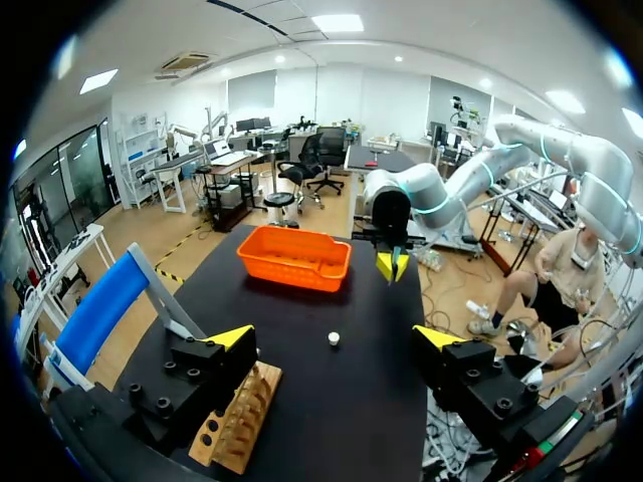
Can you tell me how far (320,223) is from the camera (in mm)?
2338

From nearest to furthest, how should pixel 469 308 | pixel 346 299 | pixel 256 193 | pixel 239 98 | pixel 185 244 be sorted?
pixel 346 299, pixel 469 308, pixel 185 244, pixel 256 193, pixel 239 98

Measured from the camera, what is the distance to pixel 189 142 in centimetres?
358.3

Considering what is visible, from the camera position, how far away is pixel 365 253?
2.291 ft

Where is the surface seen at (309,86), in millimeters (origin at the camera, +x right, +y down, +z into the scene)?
(-540, -3938, 3961)

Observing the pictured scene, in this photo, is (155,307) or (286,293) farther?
(286,293)

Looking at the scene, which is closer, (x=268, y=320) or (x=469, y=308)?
(x=268, y=320)

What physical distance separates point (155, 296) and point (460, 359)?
1.697 ft

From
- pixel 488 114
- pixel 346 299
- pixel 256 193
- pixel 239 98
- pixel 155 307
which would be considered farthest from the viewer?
pixel 239 98

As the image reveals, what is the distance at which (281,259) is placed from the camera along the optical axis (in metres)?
0.65

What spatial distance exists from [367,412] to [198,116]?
618.7 centimetres

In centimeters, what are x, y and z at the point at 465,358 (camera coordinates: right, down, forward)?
(5.4, 4.3, 6.6)

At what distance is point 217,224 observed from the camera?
218.6cm

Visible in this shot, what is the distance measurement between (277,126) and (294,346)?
5.67 meters

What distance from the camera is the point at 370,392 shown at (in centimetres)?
34.6

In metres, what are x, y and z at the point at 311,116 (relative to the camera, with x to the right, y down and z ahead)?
(-0.499, -3.264, 4.419)

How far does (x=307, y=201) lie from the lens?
2.78 m

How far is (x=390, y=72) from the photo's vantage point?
339.1 cm

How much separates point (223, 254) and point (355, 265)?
1.435 feet

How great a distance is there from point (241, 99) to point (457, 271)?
20.510 feet

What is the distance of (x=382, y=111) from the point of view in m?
4.01

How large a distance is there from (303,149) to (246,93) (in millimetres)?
4275

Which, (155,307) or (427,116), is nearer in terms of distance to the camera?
(155,307)
